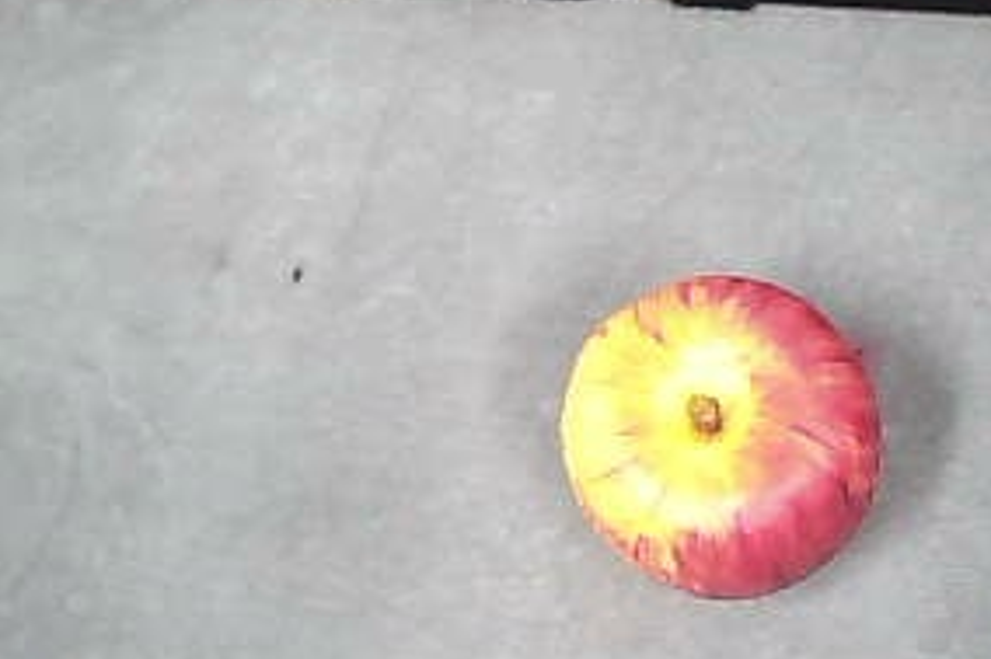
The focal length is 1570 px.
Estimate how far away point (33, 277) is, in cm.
46.6
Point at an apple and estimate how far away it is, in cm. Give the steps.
Position in the image: (724, 423)
Edges: (563, 435), (881, 435)
Size in the image = 881 − 563 = 318 px
True size ≈ 6.9 cm
Distance = focal length × true size ÷ size in the image = 1570 × 6.9 ÷ 318 = 34.1 cm
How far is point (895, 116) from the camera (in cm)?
43.6
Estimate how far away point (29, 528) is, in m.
0.428
